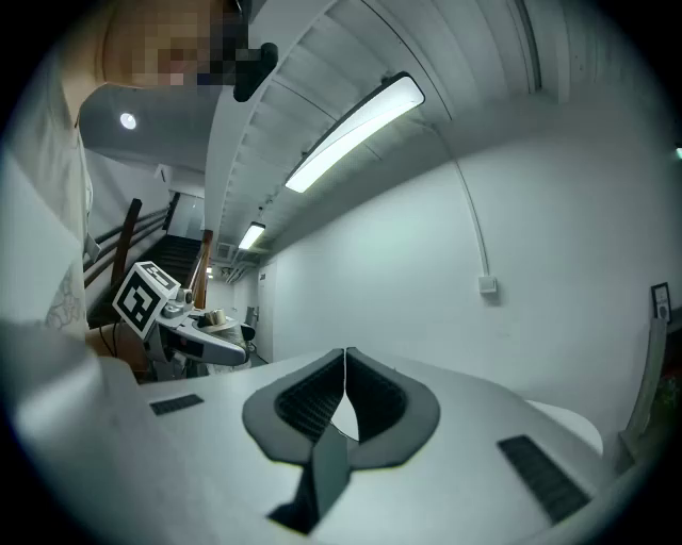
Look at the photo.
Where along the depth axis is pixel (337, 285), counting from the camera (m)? Depth: 1.542 m.
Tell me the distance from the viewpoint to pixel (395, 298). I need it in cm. I'd say 107.7 cm.
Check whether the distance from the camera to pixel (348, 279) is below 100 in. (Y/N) Y.
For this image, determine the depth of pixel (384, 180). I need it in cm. The depth is 128.4 cm.
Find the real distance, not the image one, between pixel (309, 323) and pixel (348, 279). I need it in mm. Roughly 785 mm.
